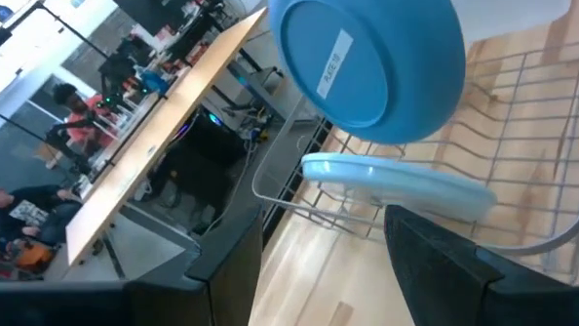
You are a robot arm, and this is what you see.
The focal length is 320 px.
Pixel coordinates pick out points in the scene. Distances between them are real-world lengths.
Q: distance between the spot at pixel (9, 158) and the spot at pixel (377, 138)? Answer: Estimated: 154.5 inches.
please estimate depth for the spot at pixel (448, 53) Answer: Somewhere near 7.8 inches.
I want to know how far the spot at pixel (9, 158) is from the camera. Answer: About 120.6 inches.
